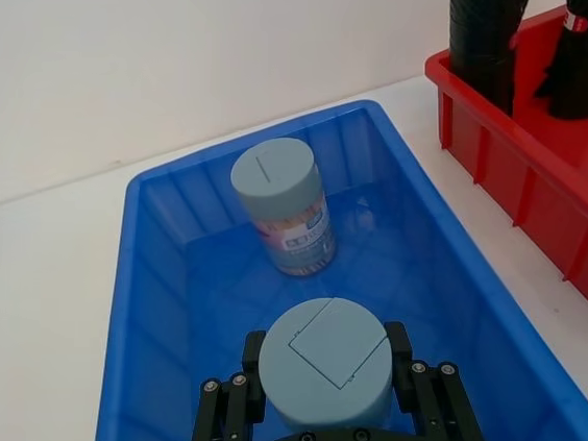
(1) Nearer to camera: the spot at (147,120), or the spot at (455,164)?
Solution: The spot at (455,164), I think.
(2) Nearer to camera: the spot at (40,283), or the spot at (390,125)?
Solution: The spot at (390,125), I think.
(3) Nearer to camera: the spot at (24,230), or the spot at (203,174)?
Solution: The spot at (203,174), I think.
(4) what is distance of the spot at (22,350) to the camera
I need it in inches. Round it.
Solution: I'd say 12 inches.
